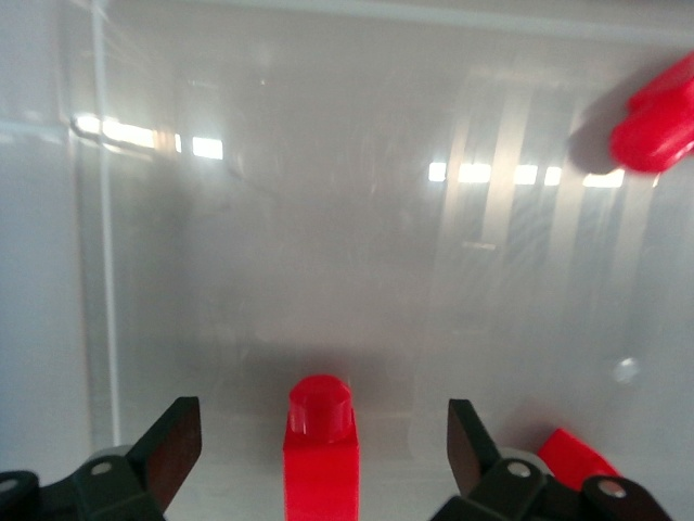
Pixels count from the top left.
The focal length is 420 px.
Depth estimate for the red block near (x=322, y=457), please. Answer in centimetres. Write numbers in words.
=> Seventeen centimetres
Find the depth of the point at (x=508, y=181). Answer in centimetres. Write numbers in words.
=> Nineteen centimetres
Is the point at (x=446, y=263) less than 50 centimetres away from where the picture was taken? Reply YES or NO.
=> YES
